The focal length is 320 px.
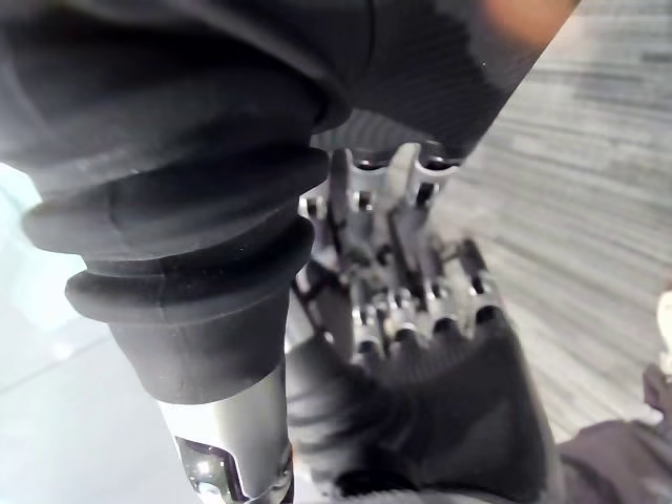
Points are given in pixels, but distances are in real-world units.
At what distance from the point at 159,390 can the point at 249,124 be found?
84 millimetres

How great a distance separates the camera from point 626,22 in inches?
18.38

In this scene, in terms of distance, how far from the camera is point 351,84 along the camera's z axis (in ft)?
0.20

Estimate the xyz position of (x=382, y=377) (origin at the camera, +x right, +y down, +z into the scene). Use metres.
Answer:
(0.026, 0.053, 0.150)

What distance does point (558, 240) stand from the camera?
0.78 m

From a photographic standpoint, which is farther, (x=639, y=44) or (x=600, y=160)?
(x=600, y=160)

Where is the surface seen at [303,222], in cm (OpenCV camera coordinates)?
(-0.6, -1.1, 7.8)

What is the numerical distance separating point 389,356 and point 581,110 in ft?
2.33

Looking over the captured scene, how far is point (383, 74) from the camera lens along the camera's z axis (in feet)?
0.21

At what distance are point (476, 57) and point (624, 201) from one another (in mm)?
778

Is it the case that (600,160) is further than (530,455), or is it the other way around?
(600,160)

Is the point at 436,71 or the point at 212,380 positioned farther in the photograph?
the point at 212,380

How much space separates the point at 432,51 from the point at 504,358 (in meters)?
0.13

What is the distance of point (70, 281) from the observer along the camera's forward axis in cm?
7.2

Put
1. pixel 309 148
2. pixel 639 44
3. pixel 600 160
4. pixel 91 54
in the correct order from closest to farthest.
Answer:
pixel 91 54
pixel 309 148
pixel 639 44
pixel 600 160

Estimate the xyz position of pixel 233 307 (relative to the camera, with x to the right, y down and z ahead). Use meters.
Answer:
(-0.020, 0.009, 0.067)

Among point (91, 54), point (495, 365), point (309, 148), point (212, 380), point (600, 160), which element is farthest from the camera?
point (600, 160)

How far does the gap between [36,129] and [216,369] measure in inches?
3.04

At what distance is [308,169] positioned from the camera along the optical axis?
6.0 cm

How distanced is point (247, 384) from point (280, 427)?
0.04 metres

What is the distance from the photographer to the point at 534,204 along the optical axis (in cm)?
78.3

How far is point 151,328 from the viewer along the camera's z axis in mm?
72

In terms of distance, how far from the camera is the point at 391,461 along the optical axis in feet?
0.43
